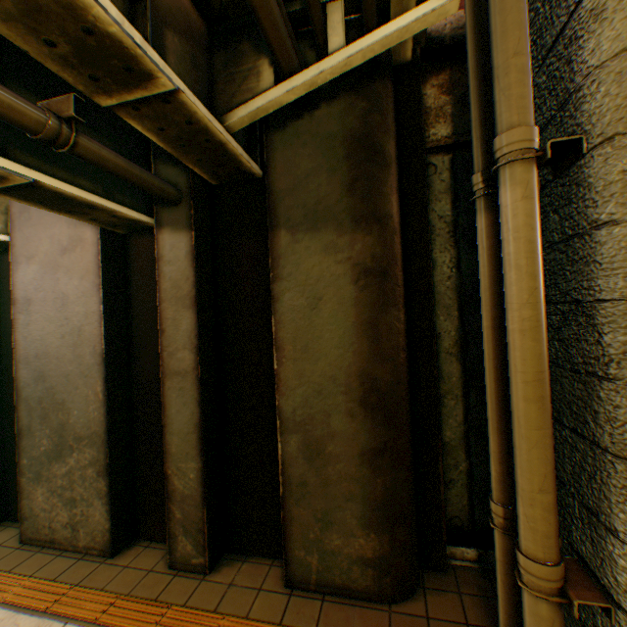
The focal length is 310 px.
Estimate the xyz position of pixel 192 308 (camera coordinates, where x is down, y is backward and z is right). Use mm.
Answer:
(-63, -3641, -1405)

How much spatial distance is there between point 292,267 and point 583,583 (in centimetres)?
312

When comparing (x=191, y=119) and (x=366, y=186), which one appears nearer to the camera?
(x=191, y=119)

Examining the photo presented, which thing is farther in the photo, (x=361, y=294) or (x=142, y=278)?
(x=142, y=278)

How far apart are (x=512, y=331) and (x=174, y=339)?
3.37 metres

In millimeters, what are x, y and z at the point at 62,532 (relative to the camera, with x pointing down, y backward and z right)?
(2870, -4109, -3294)

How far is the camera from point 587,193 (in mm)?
1697

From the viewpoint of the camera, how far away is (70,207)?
3.27 meters

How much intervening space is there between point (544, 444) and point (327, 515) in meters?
2.31

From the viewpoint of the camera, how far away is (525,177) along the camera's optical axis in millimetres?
1828

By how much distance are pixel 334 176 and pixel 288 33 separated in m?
1.26

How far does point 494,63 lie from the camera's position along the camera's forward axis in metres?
1.93

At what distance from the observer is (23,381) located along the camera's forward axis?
4.28 metres

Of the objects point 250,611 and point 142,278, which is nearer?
point 250,611

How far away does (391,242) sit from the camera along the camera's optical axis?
323 centimetres

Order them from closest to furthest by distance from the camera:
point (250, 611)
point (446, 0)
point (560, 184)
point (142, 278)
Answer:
point (560, 184)
point (446, 0)
point (250, 611)
point (142, 278)

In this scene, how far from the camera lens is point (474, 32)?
2400 mm

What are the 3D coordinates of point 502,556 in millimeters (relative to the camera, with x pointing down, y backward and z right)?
(1829, -2355, 1417)

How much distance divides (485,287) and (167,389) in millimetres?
3502

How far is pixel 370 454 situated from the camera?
3158 millimetres

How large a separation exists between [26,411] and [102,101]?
4.18 meters

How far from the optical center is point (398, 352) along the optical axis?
127 inches

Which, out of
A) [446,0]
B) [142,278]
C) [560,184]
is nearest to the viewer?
[560,184]
